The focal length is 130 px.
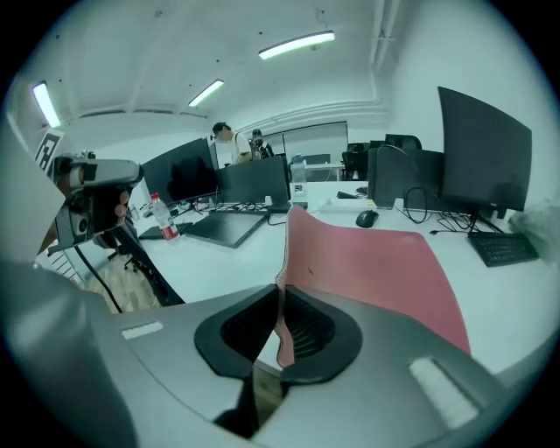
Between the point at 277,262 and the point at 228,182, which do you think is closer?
the point at 277,262

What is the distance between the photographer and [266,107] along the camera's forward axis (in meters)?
2.899

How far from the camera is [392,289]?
0.183 metres

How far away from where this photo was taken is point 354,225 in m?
0.422

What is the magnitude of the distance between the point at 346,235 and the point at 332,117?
3635 mm

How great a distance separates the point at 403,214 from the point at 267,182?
2.113 ft

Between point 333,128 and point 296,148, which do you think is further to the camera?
point 296,148

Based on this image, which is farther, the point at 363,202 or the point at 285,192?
the point at 285,192

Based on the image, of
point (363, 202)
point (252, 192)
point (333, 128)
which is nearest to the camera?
point (363, 202)

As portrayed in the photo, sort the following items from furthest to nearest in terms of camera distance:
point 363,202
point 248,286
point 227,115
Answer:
point 227,115, point 363,202, point 248,286

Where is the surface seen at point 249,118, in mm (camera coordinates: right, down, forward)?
(-945, -2999, 3227)

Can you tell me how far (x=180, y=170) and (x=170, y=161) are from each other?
4.08 inches

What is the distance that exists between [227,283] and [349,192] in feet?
2.553

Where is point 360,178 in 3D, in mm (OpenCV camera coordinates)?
(1535, -841, 2299)

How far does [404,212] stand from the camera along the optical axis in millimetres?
419

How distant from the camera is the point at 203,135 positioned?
3.788 metres

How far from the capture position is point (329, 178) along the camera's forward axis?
3.343 metres

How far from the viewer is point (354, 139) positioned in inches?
106.66

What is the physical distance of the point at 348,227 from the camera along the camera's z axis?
0.410 meters

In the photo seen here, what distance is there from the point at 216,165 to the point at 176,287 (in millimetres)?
773

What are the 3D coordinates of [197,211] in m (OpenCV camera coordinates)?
(-0.621, -0.069, 0.865)

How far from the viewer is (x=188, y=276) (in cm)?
31.5

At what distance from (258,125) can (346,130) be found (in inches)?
90.64
